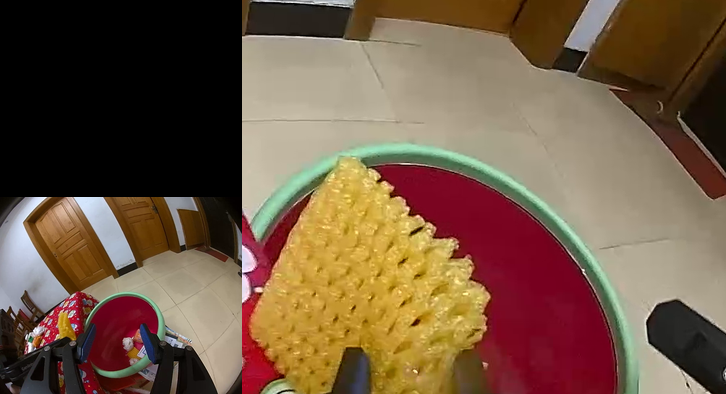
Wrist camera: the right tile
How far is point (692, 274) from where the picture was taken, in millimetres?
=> Maybe 1378 mm.
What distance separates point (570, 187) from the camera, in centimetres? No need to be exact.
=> Its depth is about 139 cm.
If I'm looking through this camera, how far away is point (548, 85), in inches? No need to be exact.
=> Approximately 74 in.
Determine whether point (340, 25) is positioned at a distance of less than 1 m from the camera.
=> no
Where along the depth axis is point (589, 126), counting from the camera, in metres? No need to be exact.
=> It's 1.78 m away.
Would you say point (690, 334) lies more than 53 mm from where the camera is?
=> yes
